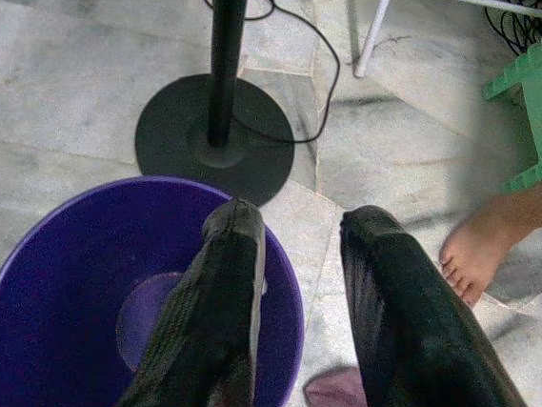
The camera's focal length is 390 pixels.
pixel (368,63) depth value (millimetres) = 837
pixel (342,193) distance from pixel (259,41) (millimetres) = 361
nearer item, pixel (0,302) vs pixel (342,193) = pixel (0,302)
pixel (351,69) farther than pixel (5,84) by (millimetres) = 149
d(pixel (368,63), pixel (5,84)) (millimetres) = 704
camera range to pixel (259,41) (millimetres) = 798
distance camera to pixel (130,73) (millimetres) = 723
